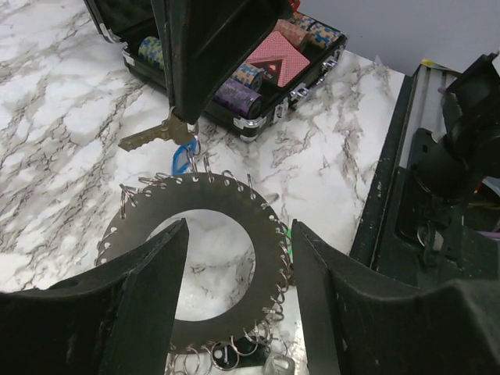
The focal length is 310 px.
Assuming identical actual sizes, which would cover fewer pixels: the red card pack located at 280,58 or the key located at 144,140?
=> the red card pack
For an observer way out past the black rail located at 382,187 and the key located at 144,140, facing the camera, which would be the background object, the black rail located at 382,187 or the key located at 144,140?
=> the key
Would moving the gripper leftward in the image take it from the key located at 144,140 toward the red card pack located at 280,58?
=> no
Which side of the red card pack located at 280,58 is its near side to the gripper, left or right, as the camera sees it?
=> left
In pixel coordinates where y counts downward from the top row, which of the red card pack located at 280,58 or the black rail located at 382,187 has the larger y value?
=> the black rail
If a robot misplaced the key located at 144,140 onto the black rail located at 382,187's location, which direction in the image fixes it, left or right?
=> left
